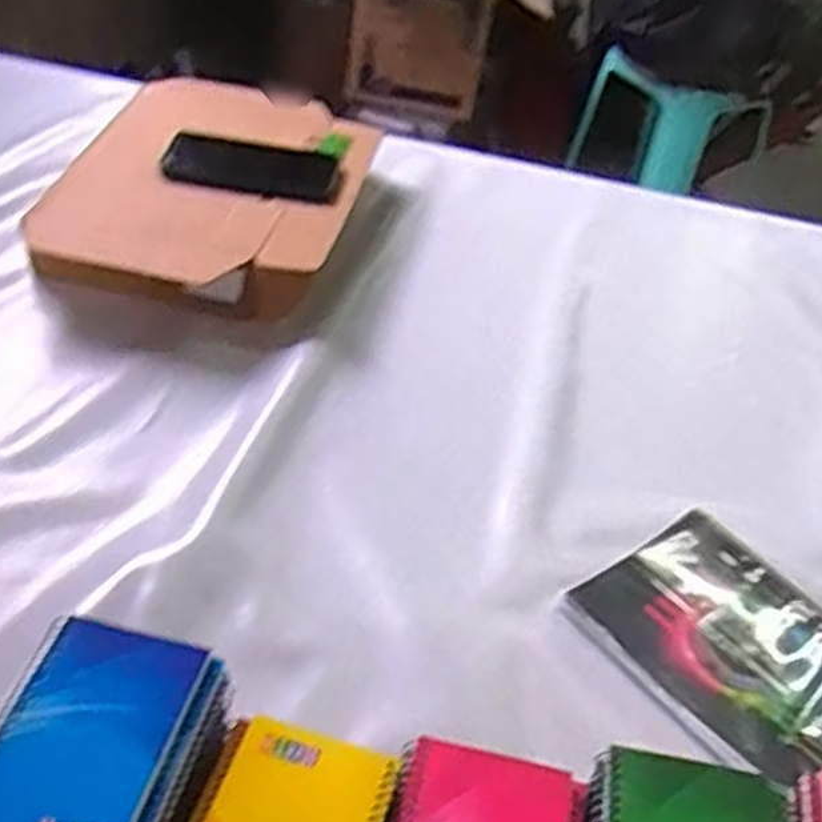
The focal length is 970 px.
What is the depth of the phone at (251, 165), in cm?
96.8
